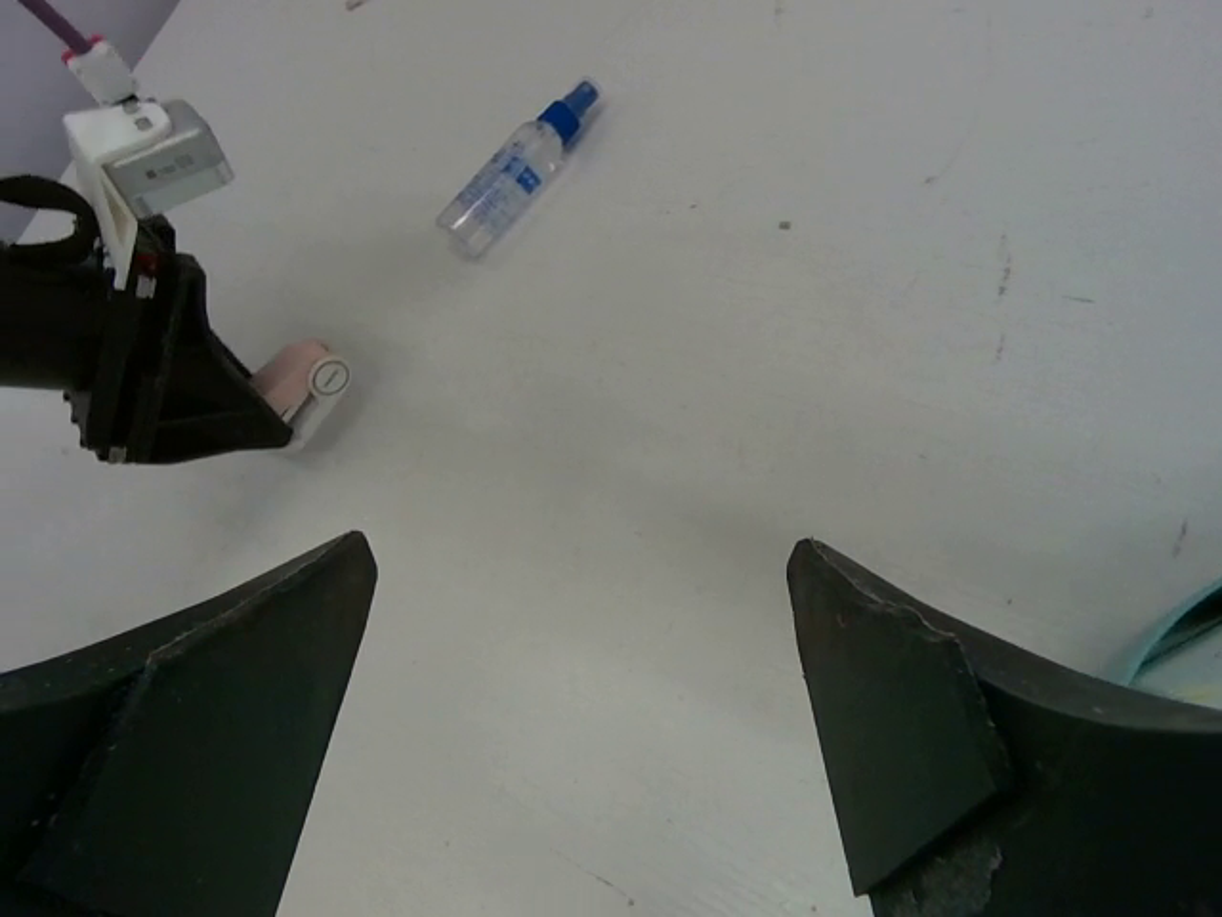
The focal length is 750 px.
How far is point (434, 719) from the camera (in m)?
0.364
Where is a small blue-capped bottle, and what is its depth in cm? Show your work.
Position in the image: (516, 176)
Edges: (456, 241), (596, 86)
Size in pixels = sqrt((596 - 456)^2 + (241 - 86)^2) = 209 px
True size: about 13.0 cm
Depth = focal length * true size / size in pixels = 750 * 13.0 / 209 = 46.7 cm
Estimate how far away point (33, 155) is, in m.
0.713
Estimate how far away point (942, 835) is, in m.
0.083
